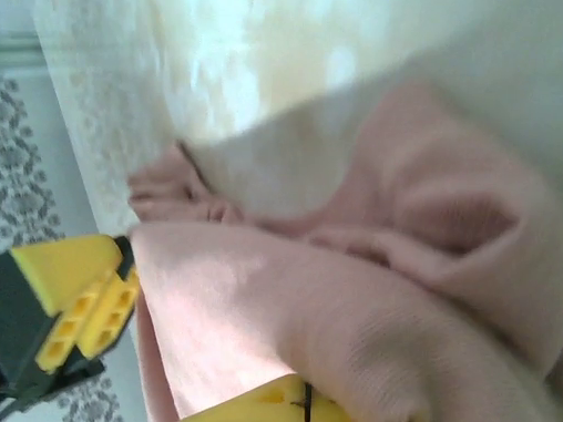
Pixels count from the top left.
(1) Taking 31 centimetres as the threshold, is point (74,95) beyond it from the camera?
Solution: Yes.
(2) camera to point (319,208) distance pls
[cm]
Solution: Maybe 14.3 centimetres.
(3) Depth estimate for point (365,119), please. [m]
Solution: It's about 0.115 metres away.
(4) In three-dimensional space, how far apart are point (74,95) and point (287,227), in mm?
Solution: Approximately 378 millimetres.
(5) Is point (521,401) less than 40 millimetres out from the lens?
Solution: No.
